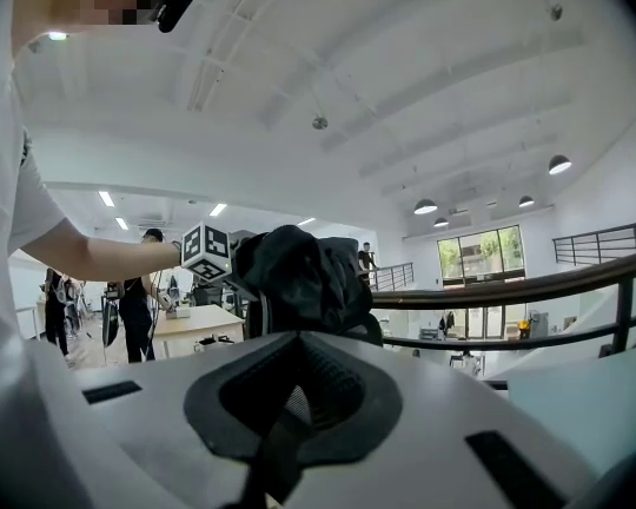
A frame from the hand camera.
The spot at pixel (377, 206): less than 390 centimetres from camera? No.
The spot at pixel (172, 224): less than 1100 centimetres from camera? Yes.
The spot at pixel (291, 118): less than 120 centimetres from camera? No.
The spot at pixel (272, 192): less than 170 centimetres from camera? No.
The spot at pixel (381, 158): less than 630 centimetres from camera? Yes.
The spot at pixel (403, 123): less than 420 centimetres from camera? Yes.
